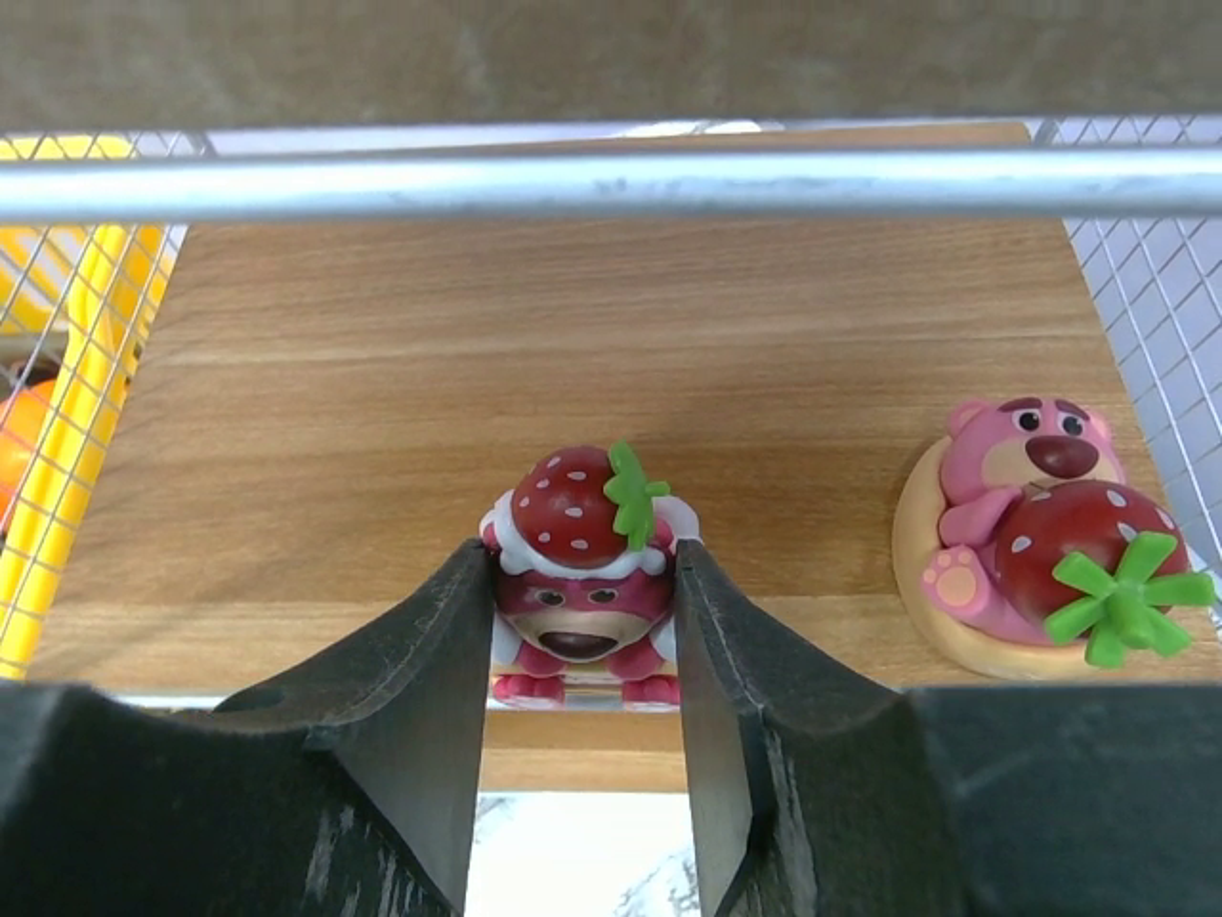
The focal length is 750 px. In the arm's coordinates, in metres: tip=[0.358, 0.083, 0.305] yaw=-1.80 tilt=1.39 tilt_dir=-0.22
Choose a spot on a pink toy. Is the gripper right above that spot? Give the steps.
Pink toy: at (583, 535)
Where the gripper would land: (585, 561)
Offset right in the picture ≈ 0.002 m
Offset up in the picture ≈ -0.003 m
Picture right, in the arm's axes = (cos(yaw), sin(yaw)) = (cos(-1.80), sin(-1.80)) = (-0.227, -0.974)
Picture up, in the arm's axes = (-sin(yaw), cos(yaw)) = (0.974, -0.227)
Move = offset right × picture right + offset up × picture up = 0.002 × (-0.227, -0.974) + (-0.003) × (0.974, -0.227) = (-0.003, -0.001) m
New position = tip + move = (0.358, 0.083) + (-0.003, -0.001) = (0.355, 0.082) m
Distance to move = √((-0.003)² + (-0.001)²) = 0.003 m
Lined up (within 0.02 m)? 0.003 < 0.02, so yes
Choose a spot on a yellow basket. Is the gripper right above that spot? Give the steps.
Yellow basket: at (83, 287)
Where the gripper would land: (585, 561)
Offset right in the picture ≈ -0.176 m
Offset up in the picture ≈ 0.121 m
Picture right, in the arm's axes = (cos(yaw), sin(yaw)) = (cos(-1.80), sin(-1.80)) = (-0.227, -0.974)
Picture up, in the arm's axes = (-sin(yaw), cos(yaw)) = (0.974, -0.227)
Move = offset right × picture right + offset up × picture up = -0.176 × (-0.227, -0.974) + 0.121 × (0.974, -0.227) = (0.158, 0.144) m
New position = tip + move = (0.358, 0.083) + (0.158, 0.144) = (0.516, 0.227) m
Distance to move = √(0.158² + 0.144²) = 0.214 m
Lined up (within 0.02 m)? 0.214 ≥ 0.02, so no
